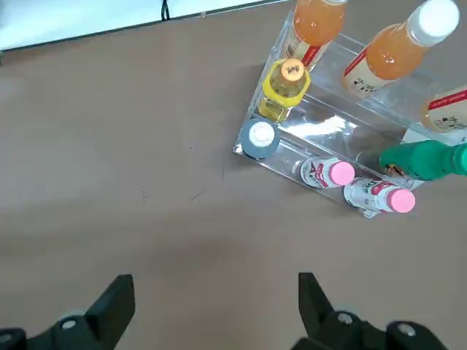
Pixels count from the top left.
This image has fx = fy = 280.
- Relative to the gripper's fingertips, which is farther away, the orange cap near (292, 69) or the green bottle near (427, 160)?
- The green bottle.
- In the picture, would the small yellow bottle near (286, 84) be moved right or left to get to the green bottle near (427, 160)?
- Right.
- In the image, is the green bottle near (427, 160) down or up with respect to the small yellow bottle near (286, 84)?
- Down.
